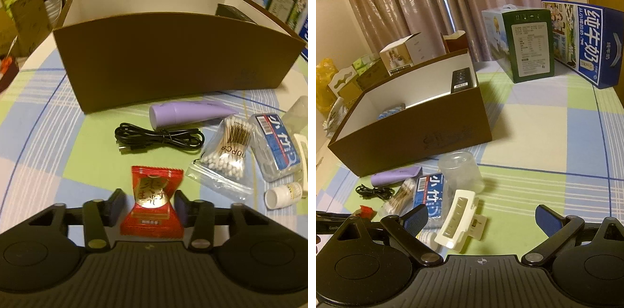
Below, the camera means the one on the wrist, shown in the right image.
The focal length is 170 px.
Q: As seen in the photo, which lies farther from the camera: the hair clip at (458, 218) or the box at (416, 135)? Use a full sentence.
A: Ranking the hair clip at (458, 218) and the box at (416, 135) by depth, the farther comes out as the box.
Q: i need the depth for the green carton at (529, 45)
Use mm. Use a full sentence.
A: The z-distance from the camera to the green carton at (529, 45) is 363 millimetres.
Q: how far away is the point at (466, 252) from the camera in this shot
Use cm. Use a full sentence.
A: The range from the camera to the point at (466, 252) is 21.4 centimetres.
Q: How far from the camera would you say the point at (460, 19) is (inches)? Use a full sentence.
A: The point at (460, 19) is at a depth of 43.2 inches.
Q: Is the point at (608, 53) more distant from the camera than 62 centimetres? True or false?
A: false
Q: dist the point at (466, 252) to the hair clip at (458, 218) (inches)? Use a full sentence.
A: The vector from the point at (466, 252) to the hair clip at (458, 218) has a length of 1.9 inches.
